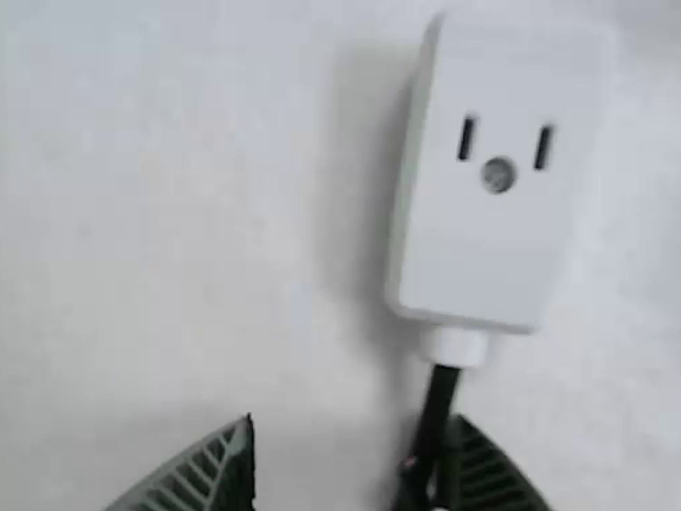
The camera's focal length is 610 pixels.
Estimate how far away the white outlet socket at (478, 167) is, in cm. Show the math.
Physical size ~ 3.2 cm
Edge pixels: (404, 156), (582, 184)
Size in the image = sqrt((582 - 404)**2 + (184 - 156)**2) = 180 px
Depth = focal length * physical size / size in the image = 610 * 3.2 / 180 = 10.8 cm
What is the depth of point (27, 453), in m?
0.147
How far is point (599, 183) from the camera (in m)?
0.125
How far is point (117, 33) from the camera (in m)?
0.135
